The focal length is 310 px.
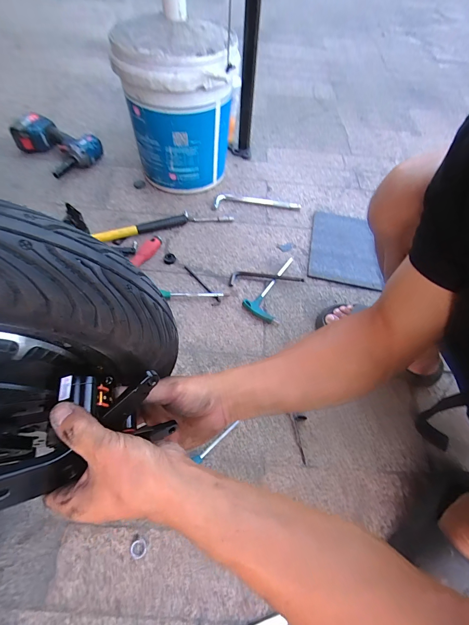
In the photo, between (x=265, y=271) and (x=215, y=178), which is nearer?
(x=265, y=271)

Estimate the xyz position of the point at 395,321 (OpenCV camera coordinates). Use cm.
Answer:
(17.0, 0.9, 32.3)

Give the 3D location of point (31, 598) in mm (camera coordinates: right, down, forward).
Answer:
(-275, 388, 416)

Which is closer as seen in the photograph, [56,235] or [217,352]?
[56,235]

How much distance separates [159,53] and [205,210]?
340 mm

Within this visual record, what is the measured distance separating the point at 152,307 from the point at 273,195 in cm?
72.3

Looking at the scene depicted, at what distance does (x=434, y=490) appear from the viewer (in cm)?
51.1

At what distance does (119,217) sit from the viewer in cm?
82.3

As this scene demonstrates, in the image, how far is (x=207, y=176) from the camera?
86.0 cm

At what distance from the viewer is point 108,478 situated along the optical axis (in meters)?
0.221

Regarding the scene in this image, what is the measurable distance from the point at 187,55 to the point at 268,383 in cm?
66.7

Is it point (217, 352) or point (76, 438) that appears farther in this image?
point (217, 352)

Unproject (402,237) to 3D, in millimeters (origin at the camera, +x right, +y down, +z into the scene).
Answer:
(194, -87, 355)

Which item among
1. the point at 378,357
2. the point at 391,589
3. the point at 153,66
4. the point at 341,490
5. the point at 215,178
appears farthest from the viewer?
the point at 215,178

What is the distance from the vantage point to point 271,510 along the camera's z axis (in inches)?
9.10

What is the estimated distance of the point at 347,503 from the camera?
50.2cm

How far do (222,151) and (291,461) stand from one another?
0.791 m

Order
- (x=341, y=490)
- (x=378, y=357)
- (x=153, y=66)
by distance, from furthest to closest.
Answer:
1. (x=153, y=66)
2. (x=341, y=490)
3. (x=378, y=357)

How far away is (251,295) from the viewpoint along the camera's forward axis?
0.711 meters

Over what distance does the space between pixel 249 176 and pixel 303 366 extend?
2.552 feet

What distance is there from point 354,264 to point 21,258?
72.2 cm

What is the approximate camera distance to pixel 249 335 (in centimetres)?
65.8

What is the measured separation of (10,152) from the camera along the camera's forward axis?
2.997ft
